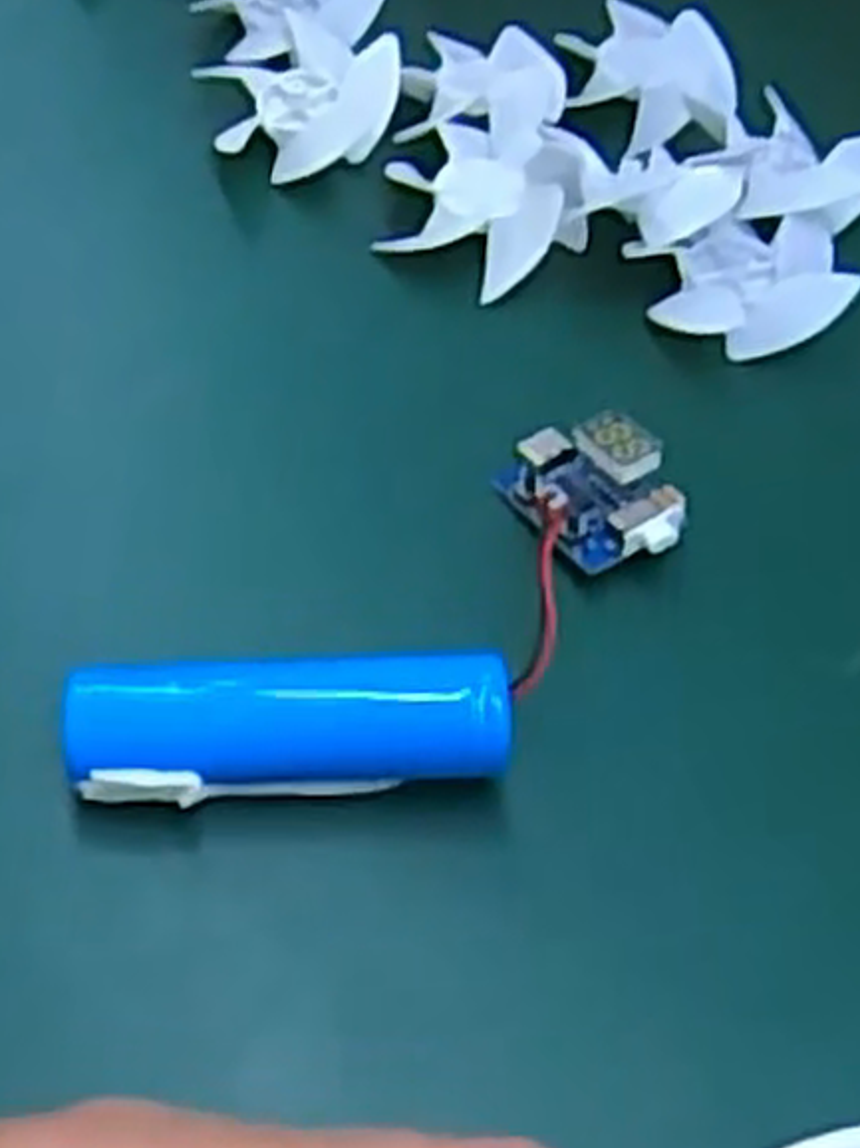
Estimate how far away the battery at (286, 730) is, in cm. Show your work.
Edges: (60, 741), (513, 719)
Physical size ≈ 6.9 cm
Apparent size = sqrt((513 - 60)^2 + (741 - 719)^2) = 454 px
Focal length ≈ 1590 px
Distance = focal length * physical size / apparent size = 1590 * 6.9 / 454 = 24.2 cm
